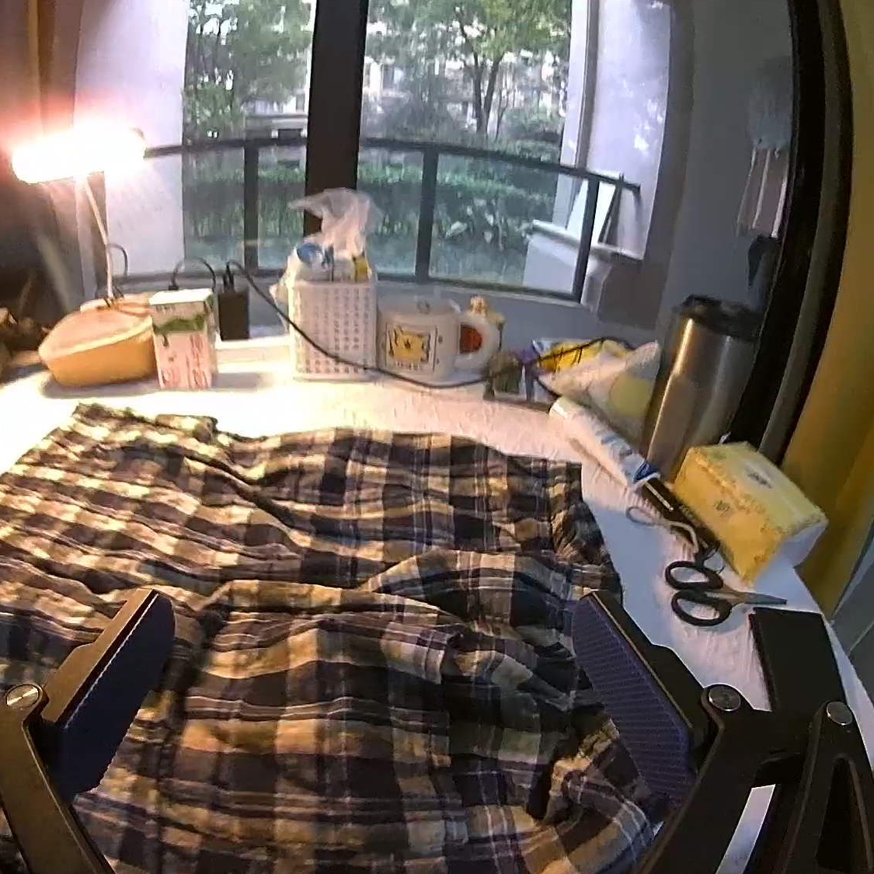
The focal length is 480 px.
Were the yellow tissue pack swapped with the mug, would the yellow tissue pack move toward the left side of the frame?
yes

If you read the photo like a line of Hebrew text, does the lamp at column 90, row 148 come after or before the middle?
after

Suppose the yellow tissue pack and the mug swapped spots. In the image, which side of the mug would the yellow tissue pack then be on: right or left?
left

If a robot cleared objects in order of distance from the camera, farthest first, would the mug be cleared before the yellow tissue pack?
yes

